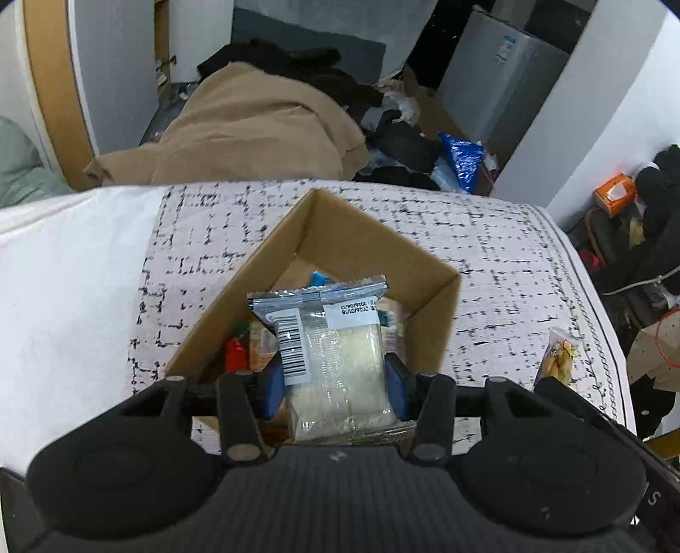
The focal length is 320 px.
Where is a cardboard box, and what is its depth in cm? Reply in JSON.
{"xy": [324, 235], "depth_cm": 30.6}
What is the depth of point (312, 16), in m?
1.251
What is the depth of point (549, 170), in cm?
76.0
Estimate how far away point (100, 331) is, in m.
0.252
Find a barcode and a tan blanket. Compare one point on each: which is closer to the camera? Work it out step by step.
Barcode: pixel (289, 325), depth ≈ 12.6 cm
Tan blanket: pixel (249, 123), depth ≈ 55.2 cm
Comparison: 12.6 < 55.2
Answer: barcode
